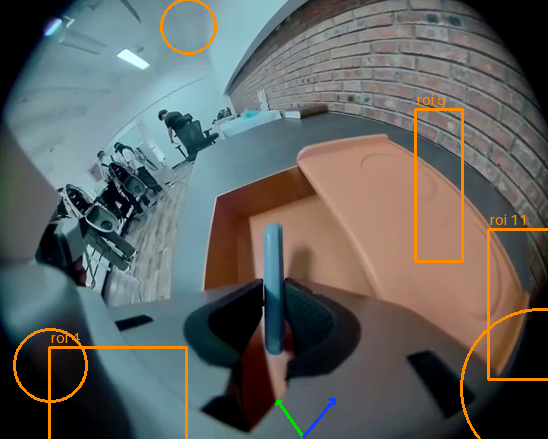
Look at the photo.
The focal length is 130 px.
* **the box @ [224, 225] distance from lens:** 15.4 cm
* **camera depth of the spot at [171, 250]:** 124.9 cm
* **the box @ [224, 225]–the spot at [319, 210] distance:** 12.3 cm
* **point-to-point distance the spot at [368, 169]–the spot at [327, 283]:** 11.6 cm
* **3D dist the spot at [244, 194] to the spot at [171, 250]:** 165.2 cm
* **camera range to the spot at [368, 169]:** 10.1 cm
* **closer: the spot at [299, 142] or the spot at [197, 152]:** the spot at [299, 142]
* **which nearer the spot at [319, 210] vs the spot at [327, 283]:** the spot at [327, 283]
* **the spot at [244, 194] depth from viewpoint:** 16.2 cm
